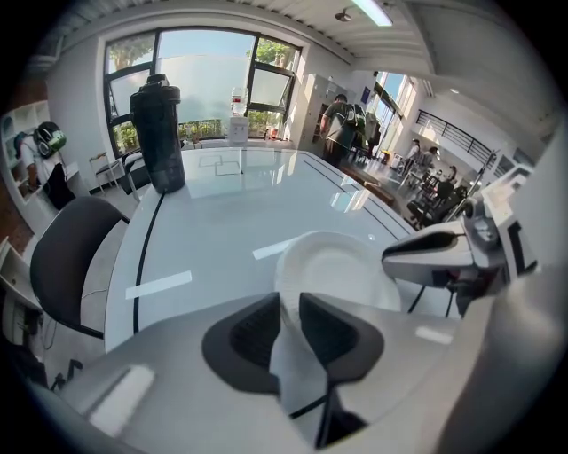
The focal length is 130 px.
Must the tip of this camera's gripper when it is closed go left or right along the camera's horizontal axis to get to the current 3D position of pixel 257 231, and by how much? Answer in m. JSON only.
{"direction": "left", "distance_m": 0.051}

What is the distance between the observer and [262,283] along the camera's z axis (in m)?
0.136

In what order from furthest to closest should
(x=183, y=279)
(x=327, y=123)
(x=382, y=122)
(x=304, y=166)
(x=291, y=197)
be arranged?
(x=382, y=122)
(x=327, y=123)
(x=304, y=166)
(x=291, y=197)
(x=183, y=279)

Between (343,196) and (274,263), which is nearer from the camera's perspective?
(274,263)

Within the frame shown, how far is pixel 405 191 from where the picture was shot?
2777 mm

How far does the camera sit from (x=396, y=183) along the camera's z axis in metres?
2.996

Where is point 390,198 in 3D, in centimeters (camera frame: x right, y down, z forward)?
(192.6, -53.1, 211.4)

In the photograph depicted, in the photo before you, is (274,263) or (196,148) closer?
(274,263)

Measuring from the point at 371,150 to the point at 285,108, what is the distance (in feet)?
10.359

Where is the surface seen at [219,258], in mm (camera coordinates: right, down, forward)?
(-81, 38, 145)

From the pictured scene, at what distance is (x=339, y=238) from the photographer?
0.144m

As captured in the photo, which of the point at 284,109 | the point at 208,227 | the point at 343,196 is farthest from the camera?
the point at 284,109

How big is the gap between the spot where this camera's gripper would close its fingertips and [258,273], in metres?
0.053

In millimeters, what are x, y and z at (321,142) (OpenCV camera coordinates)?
(725, -1819, 2556)

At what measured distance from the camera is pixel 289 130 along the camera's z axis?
2493mm

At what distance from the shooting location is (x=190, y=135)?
181.5 centimetres

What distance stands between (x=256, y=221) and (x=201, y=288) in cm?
12.0

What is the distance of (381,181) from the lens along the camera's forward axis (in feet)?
8.870

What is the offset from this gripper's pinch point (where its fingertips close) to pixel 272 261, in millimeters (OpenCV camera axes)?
(-27, -11, 48)

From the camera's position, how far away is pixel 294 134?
7.909ft

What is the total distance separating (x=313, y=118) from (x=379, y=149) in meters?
3.982

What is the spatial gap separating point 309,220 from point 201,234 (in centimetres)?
16.8

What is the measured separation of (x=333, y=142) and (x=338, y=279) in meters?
2.310

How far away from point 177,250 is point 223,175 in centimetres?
21.5

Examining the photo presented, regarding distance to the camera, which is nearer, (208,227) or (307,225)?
(208,227)

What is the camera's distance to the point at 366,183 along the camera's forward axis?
7.684 feet
